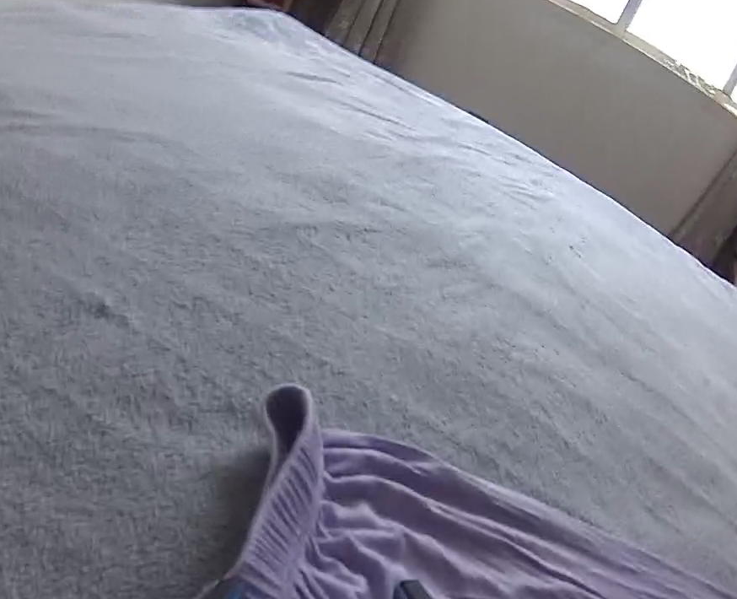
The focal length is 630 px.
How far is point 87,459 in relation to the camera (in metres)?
0.194

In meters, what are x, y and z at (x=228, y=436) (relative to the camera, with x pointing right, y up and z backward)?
(-0.055, -0.053, -0.237)

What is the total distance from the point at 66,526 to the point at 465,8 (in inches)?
101.14

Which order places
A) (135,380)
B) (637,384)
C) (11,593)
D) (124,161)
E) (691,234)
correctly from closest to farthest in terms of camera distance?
(11,593)
(135,380)
(124,161)
(637,384)
(691,234)

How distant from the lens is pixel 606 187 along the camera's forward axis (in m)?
2.394

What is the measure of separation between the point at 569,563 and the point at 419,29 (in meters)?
2.499

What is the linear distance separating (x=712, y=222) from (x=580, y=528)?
90.40 inches

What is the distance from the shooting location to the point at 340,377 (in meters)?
0.302

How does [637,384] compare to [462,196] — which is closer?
[637,384]

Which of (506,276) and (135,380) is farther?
(506,276)

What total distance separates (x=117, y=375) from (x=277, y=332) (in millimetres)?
93

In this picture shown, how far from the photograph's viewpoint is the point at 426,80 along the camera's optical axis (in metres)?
2.486

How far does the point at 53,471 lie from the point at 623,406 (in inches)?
15.32

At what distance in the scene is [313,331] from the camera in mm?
327

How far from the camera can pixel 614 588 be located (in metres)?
0.257

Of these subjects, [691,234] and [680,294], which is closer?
[680,294]

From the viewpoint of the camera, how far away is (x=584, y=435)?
367 mm

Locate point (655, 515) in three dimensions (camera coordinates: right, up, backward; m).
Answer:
(0.175, -0.119, -0.333)

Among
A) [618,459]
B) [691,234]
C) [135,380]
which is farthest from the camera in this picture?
[691,234]

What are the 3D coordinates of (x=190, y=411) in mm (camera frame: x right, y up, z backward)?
(-70, -43, -239)

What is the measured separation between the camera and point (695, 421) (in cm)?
49.4

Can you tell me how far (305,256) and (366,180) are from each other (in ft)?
0.762

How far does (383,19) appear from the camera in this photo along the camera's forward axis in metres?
2.328
